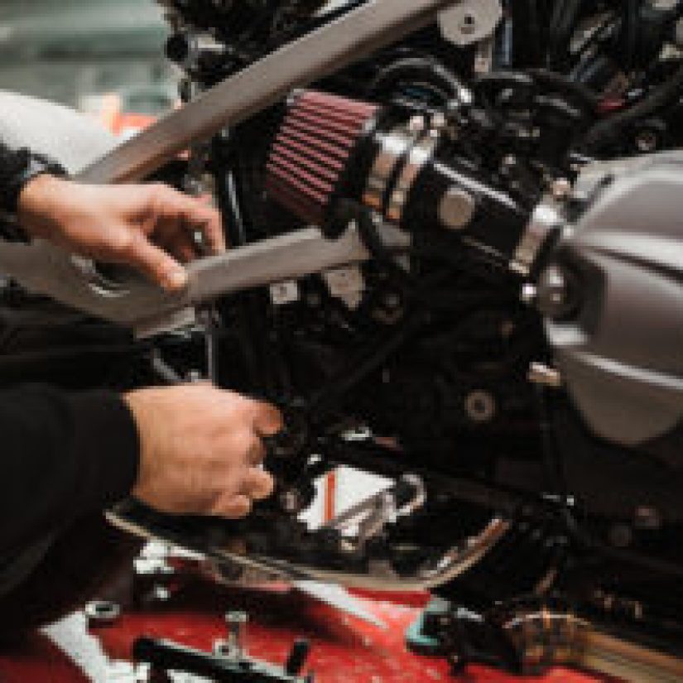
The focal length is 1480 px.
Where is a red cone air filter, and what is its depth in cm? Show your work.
Position in the image: (314, 152)
Edge pixels: (289, 209), (340, 98)
Apparent span = √((340 − 289)² + (209 − 98)²) = 122 px
Actual span ≈ 9.0 cm
Depth = focal length × actual span ÷ apparent span = 1480 × 9.0 ÷ 122 = 109.2 cm
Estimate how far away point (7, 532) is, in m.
1.008
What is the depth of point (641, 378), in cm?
96.7
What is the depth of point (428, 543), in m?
1.256
